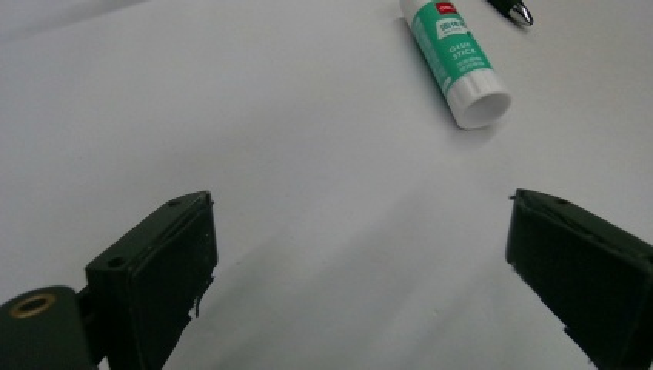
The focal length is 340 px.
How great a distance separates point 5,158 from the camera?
138 mm

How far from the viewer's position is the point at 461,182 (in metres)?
0.148

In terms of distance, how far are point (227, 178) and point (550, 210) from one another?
114mm

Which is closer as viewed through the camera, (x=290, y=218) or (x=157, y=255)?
(x=157, y=255)

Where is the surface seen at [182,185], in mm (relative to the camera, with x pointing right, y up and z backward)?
(-59, 0, -137)

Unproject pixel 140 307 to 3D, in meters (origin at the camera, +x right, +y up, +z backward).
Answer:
(-0.034, -0.022, -0.060)

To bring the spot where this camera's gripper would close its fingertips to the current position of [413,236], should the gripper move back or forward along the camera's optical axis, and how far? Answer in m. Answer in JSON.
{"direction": "forward", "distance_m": 0.019}

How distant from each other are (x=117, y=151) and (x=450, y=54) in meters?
0.158

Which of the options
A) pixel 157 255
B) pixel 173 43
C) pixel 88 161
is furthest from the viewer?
pixel 173 43

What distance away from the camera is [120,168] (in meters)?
0.139

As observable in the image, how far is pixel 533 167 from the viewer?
0.509ft

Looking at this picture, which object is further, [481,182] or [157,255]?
[481,182]

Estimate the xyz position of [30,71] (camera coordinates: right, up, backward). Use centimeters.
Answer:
(-14.7, 5.6, -16.4)

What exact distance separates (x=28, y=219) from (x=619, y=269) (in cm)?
17.8

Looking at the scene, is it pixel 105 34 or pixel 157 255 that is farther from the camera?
pixel 105 34

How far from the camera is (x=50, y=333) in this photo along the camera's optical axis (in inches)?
2.00

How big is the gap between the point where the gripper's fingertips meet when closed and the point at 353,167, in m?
0.038

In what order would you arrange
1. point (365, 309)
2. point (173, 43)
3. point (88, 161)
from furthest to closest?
point (173, 43) → point (88, 161) → point (365, 309)

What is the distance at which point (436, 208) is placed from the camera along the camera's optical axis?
0.458 ft

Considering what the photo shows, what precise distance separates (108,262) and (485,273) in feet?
0.398

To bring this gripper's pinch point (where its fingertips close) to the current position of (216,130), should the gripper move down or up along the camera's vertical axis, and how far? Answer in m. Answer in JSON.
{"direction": "up", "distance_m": 0.033}

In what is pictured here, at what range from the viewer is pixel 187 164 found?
14.3cm

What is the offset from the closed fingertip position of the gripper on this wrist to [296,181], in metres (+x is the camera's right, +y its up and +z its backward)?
(-0.023, 0.009, -0.028)

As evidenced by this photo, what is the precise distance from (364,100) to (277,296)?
104 millimetres

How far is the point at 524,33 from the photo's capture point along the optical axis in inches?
8.41

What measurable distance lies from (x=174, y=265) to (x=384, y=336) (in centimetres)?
7.4

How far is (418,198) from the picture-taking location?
5.58 inches
